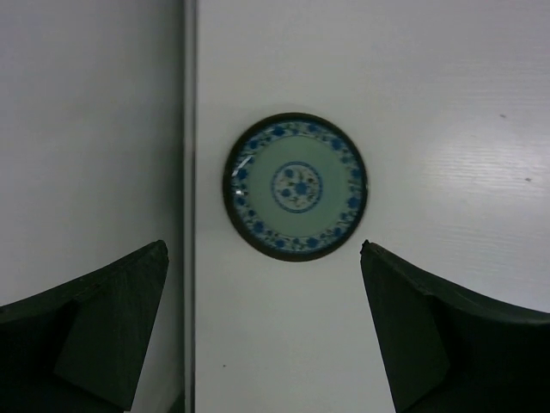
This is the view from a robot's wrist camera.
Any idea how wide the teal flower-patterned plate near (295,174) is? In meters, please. 0.15
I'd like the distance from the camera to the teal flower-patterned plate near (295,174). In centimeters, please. 35
